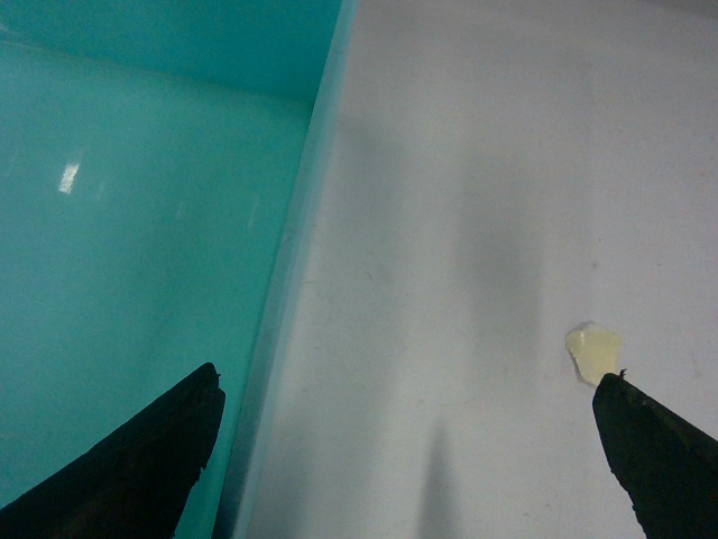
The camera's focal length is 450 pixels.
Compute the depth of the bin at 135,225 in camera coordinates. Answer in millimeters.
195 mm
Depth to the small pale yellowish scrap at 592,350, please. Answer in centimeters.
19.3 cm
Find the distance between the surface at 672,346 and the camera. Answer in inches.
7.8 in
